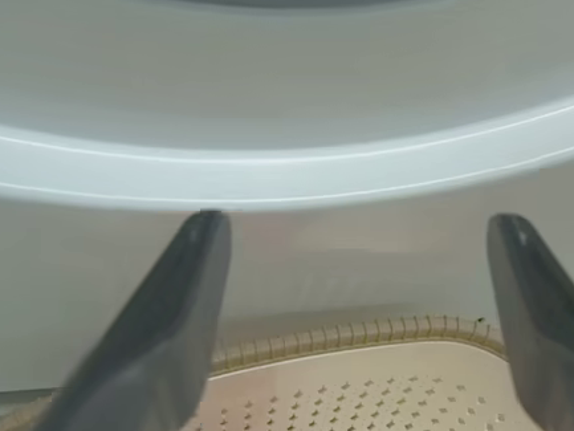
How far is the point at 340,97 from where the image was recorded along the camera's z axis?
0.738ft

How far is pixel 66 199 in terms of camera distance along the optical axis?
0.734 ft

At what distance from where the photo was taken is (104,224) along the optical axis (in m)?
0.24

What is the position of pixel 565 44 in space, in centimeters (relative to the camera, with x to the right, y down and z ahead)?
(9.7, -5.9, 21.2)

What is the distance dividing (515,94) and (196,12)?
11.6 cm

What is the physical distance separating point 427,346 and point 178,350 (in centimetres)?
24.0

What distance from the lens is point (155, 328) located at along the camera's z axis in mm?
83

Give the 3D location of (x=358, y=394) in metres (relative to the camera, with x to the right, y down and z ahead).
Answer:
(0.038, 0.094, 0.340)

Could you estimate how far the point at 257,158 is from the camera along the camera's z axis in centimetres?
23.9

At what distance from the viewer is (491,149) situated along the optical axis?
237 millimetres

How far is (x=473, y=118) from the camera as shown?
233 mm

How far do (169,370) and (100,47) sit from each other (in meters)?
0.14

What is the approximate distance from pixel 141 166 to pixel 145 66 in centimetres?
3.8

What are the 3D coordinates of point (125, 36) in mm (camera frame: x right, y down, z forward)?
(-48, -54, 199)

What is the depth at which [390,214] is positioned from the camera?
26.8 centimetres

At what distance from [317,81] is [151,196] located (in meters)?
0.07

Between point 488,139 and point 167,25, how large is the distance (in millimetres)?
122

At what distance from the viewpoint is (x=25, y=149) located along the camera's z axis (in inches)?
8.61
